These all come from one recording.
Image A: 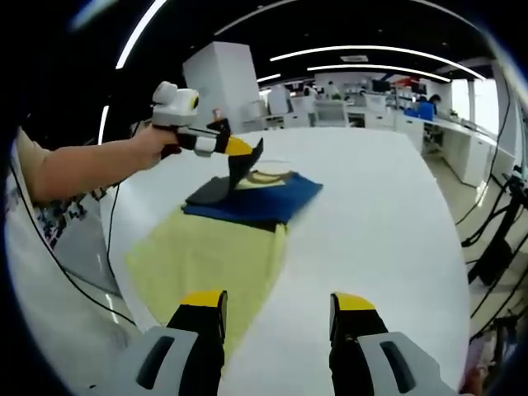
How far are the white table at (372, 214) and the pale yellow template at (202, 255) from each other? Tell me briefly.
Best guess: 281 millimeters.
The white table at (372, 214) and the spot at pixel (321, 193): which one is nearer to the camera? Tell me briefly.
The white table at (372, 214) is in front.
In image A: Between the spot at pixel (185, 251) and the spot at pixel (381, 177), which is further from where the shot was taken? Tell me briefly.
The spot at pixel (381, 177) is farther.
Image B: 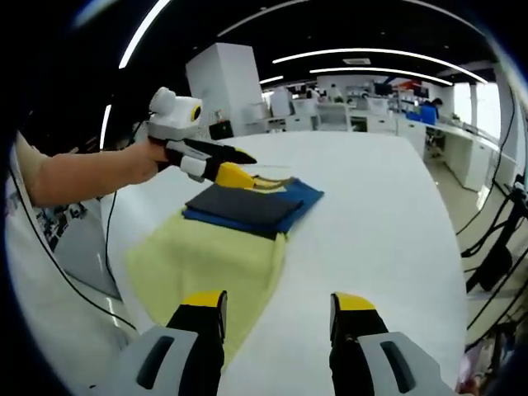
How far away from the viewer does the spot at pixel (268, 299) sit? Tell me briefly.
It's about 191 millimeters away.
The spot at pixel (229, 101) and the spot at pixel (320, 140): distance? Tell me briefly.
About 2790 millimeters.
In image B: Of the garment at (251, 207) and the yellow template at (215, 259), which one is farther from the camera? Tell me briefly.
The garment is further.
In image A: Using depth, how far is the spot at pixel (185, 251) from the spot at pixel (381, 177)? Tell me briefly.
About 428 millimeters apart.
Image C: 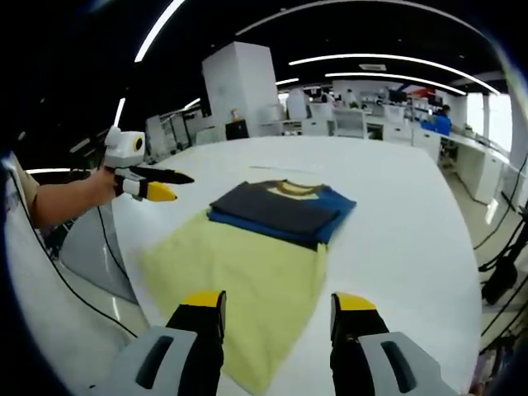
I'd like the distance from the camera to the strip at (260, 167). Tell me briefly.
It's 654 millimeters away.
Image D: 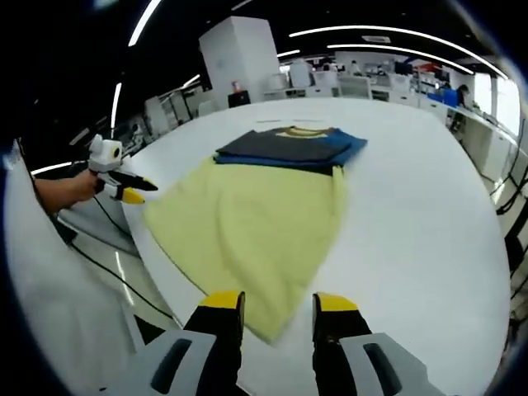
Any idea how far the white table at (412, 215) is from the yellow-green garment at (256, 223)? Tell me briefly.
183 millimeters or so.
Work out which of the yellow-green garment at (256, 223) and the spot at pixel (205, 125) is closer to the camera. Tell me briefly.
Closer: the yellow-green garment at (256, 223)
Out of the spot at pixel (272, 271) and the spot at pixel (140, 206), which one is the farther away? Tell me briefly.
The more distant is the spot at pixel (140, 206).
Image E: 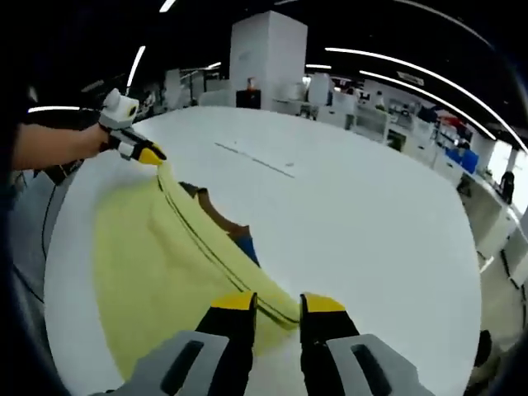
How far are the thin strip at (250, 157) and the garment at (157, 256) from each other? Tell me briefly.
Roughly 289 millimeters in a straight line.
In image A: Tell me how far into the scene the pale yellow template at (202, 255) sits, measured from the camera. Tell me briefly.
The depth is 260 millimeters.
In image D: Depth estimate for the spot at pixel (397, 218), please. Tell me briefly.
Estimated at 153 millimeters.
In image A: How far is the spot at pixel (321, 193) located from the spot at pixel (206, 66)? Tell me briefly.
It's about 3777 millimeters.
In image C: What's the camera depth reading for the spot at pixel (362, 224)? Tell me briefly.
Approximately 281 millimeters.
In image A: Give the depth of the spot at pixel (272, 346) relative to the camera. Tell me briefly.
It's roughly 137 millimeters from the lens.
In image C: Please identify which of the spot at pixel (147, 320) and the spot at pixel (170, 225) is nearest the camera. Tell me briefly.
That would be the spot at pixel (147, 320).
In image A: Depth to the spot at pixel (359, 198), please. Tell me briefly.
That's 290 millimeters.
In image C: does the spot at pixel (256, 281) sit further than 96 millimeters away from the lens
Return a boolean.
true
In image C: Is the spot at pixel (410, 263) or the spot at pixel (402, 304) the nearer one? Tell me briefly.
I'd say the spot at pixel (402, 304).
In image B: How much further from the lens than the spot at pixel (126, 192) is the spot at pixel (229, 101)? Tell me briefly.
1864 millimeters behind.
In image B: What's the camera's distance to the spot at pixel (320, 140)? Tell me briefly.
I'd estimate 742 millimeters.
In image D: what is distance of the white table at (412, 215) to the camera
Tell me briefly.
Maybe 150 millimeters.
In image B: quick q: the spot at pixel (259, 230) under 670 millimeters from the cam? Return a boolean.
true
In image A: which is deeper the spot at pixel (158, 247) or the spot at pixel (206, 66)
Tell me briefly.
That's the spot at pixel (206, 66).
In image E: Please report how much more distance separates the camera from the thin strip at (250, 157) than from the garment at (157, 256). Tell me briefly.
The thin strip at (250, 157) is 220 millimeters farther back.
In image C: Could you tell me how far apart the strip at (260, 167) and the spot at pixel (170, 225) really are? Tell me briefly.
My estimate is 391 millimeters.
